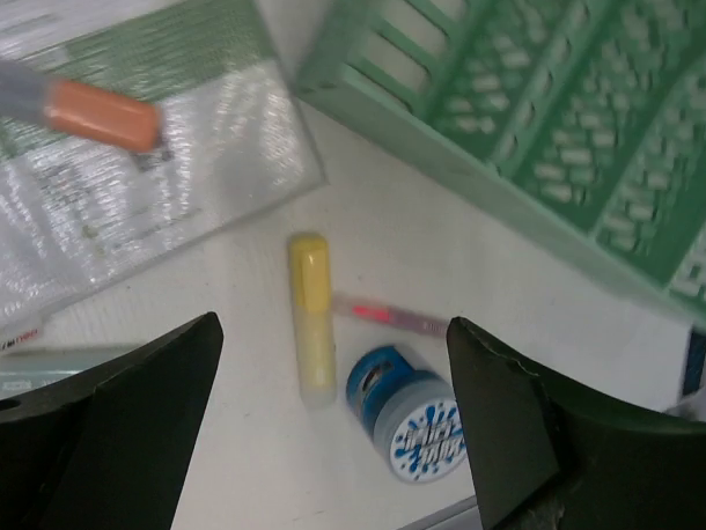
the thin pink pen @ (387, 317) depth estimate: 31.5 centimeters.
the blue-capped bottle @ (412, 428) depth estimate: 26.1 centimeters.
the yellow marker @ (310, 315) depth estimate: 28.2 centimeters.
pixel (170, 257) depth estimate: 25.5 centimeters.
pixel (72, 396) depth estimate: 7.9 centimeters.
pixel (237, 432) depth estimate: 30.2 centimeters.
